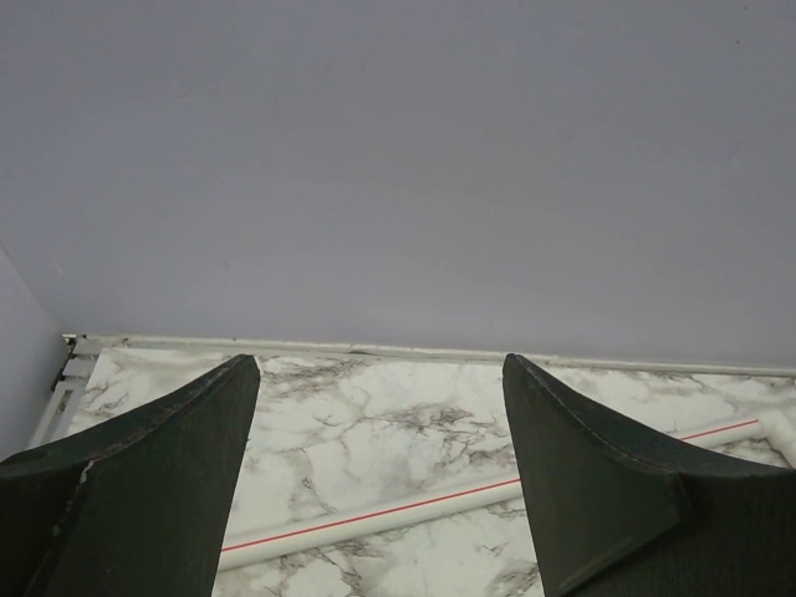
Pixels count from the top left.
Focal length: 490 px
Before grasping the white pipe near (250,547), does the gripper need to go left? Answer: Yes.
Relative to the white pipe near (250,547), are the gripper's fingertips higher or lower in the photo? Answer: In the photo, the gripper's fingertips appear higher than the white pipe near (250,547).
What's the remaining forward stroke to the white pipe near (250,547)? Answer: 0.032 m or so.
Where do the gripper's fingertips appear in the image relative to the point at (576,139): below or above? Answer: In the image, the gripper's fingertips are below the point at (576,139).
